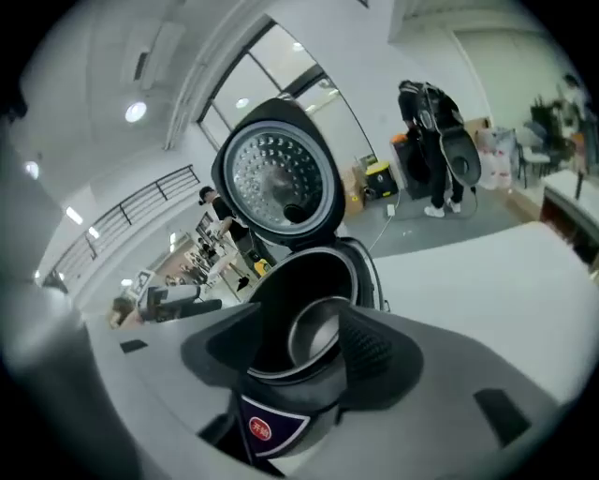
From the look of it, point (414,292) is 27 centimeters from the camera.
The distance from point (352,132) to point (380,190) is 125 centimeters.
Relative to the camera, point (352,132) sits at a depth of 223 centimeters.
The estimated depth of point (294,118) from the camera is 17 centimeters.
The distance from the camera to point (356,193) is 215 centimeters.
The depth of point (341,132) is 231 centimeters.
Of the two, point (380,190) and point (188,138), the one nearest the camera is point (380,190).
